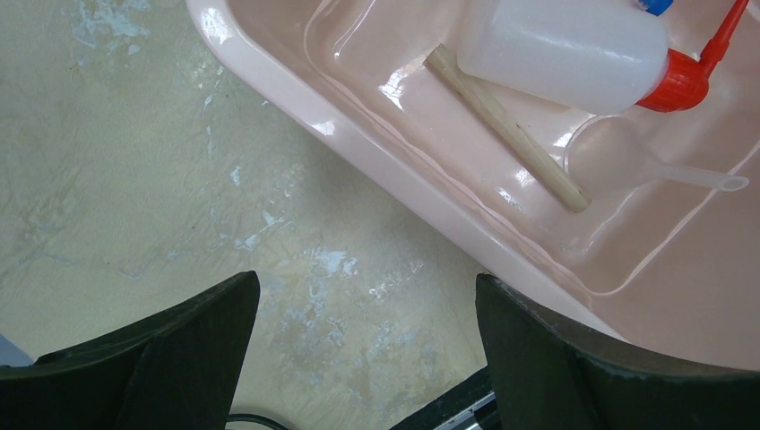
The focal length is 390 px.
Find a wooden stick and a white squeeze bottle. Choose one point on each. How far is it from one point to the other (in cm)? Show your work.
Wooden stick: pixel (534, 157), depth ≈ 26.5 cm
White squeeze bottle: pixel (576, 51), depth ≈ 20.6 cm
Gap across the image ≈ 4.8 cm
Depth gap = 26.5 - 20.6 = 5.9 cm
Total distance = √(gap across the image² + depth gap²) = √(4.8² + 5.9²) = 7.6 cm
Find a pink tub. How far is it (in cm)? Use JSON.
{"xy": [642, 264], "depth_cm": 25.8}
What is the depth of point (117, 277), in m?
0.279
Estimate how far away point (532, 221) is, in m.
0.282
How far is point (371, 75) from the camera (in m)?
0.251
